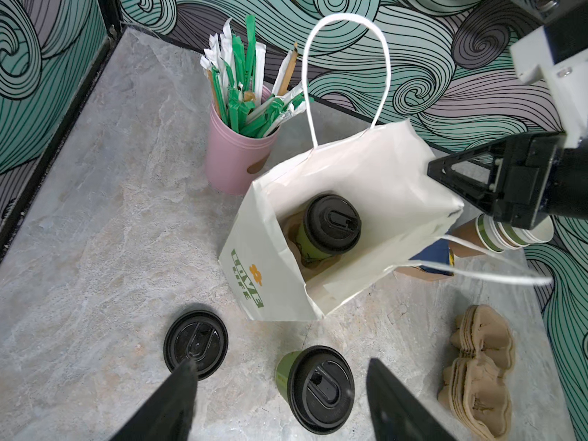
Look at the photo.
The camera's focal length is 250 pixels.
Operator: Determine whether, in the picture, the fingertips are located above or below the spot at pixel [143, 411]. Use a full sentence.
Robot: The fingertips appear above the spot at pixel [143, 411] in the picture.
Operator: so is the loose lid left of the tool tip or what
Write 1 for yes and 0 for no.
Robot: 1
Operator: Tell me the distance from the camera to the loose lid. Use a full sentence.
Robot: From where the picture was taken, the loose lid is about 0.349 metres away.
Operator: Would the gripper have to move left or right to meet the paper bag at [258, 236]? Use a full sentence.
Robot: Compared with the jaws, the paper bag is off to the left.
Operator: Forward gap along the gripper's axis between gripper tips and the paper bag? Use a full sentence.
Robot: The axial distance from the jaws to the paper bag is 0.134 metres.
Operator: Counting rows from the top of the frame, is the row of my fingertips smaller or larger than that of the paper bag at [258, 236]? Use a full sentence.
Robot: The row number is larger for the fingertips.
